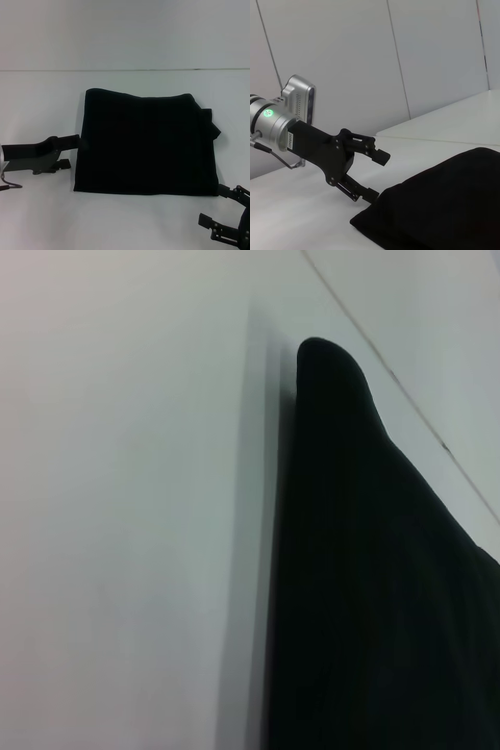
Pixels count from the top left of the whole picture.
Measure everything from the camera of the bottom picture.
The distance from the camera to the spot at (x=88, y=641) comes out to 15.5 centimetres.
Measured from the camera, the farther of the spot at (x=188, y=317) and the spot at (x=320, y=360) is the spot at (x=320, y=360).
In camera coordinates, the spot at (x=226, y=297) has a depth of 25.6 centimetres.
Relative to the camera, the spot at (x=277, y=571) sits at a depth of 24.1 centimetres.
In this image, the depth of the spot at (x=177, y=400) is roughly 21.1 centimetres.
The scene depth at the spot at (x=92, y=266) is 18.9 centimetres.
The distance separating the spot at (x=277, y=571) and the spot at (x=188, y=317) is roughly 9.9 centimetres.
